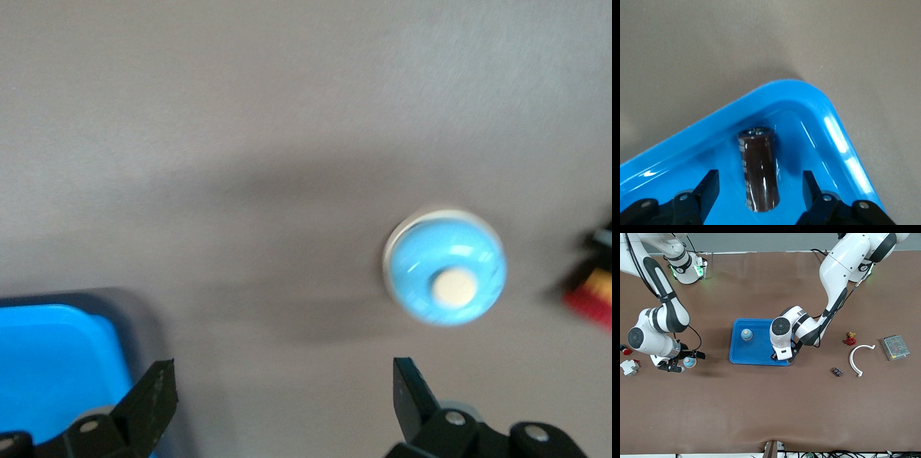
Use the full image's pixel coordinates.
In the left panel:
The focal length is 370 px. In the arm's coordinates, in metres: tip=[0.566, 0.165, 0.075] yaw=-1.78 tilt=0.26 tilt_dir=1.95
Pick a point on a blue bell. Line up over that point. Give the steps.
Blue bell: at (445, 267)
Spot straight below the gripper: (316, 291)
Offset right in the picture ≈ 0.071 m
Offset up in the picture ≈ 0.036 m
Picture right, in the arm's axes = (cos(yaw), sin(yaw)) = (cos(-1.78), sin(-1.78)) = (-0.208, -0.978)
Picture up, in the arm's axes = (-sin(yaw), cos(yaw)) = (0.978, -0.208)
Move = offset right × picture right + offset up × picture up = 0.071 × (-0.208, -0.978) + 0.036 × (0.978, -0.208) = (0.020, -0.077) m
New position = tip + move = (0.566, 0.165) + (0.020, -0.077) = (0.586, 0.088) m
Distance to move = √(0.020² + (-0.077)²) = 0.080 m
Lined up before moving (within 0.02 m)? 0.080 ≥ 0.02, so no
